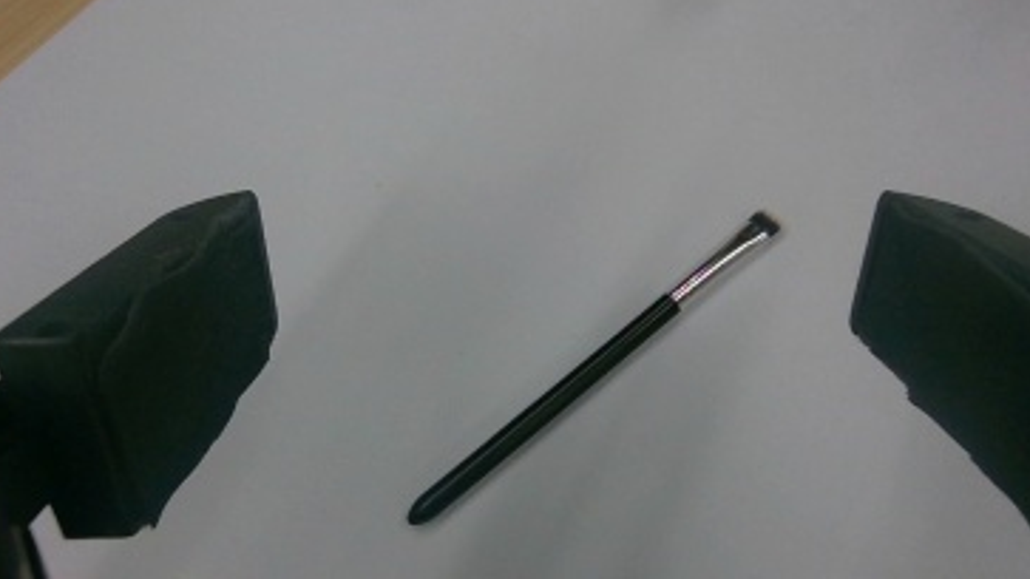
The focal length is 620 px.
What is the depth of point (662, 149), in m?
0.229
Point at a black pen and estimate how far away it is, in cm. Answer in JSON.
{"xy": [759, 231], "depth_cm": 20.8}
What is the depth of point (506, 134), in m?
0.238
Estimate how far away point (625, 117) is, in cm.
23.6
